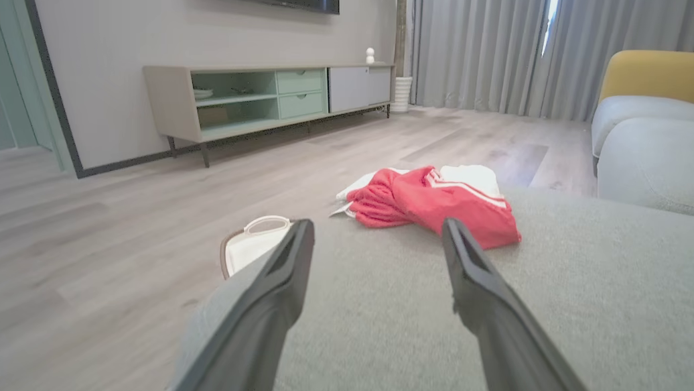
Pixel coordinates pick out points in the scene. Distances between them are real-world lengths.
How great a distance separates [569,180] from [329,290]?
174.0 centimetres

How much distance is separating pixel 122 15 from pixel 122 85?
0.327 m

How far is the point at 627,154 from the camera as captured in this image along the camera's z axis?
0.891 m

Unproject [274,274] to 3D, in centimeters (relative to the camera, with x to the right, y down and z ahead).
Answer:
(-1.8, 1.9, 8.1)

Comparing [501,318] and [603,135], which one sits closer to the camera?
[501,318]

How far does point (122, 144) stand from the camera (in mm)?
1790

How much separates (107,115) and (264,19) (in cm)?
115.4

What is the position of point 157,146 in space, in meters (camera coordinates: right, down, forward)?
(-1.062, -0.274, 1.926)

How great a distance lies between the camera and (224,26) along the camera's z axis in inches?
81.21

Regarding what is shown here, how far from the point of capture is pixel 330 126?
9.173ft

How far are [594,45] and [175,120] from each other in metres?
3.540

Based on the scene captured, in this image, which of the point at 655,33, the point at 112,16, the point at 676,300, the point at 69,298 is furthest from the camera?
the point at 655,33

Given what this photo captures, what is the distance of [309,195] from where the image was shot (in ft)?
4.829

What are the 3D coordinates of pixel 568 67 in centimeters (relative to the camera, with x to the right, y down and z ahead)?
(218.0, -126.9, 303.8)

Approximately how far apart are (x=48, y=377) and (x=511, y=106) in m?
3.891

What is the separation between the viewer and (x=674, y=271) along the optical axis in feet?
0.897

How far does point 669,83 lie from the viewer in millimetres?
2009

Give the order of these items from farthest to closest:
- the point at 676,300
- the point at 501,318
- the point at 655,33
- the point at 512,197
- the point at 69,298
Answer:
1. the point at 655,33
2. the point at 69,298
3. the point at 512,197
4. the point at 676,300
5. the point at 501,318

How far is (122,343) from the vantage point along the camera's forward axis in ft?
2.444

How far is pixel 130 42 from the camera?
1706 millimetres

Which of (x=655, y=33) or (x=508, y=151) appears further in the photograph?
(x=655, y=33)

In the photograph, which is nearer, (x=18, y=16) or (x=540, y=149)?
(x=18, y=16)

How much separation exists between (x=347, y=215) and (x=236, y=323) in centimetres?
37.8
